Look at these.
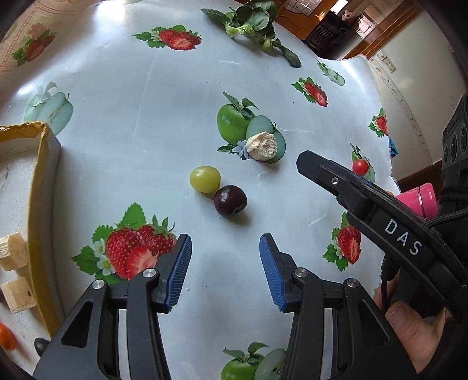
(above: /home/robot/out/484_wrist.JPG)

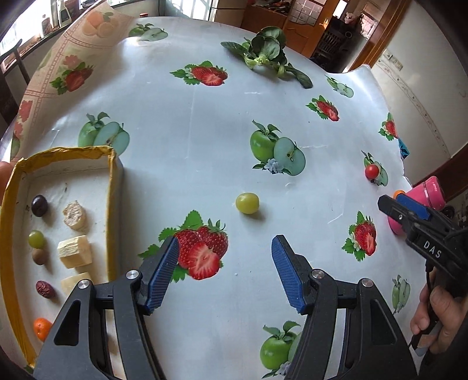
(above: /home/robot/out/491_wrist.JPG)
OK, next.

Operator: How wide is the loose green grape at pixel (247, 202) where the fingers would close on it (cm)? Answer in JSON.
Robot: {"answer_cm": 2.7}
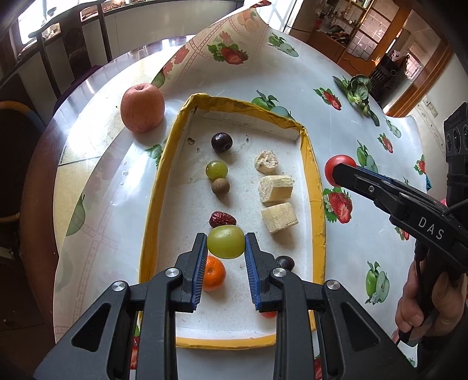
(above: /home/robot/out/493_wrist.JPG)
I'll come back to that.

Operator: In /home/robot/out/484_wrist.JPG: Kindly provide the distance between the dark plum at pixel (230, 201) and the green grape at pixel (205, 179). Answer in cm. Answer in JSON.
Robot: {"answer_cm": 2.8}
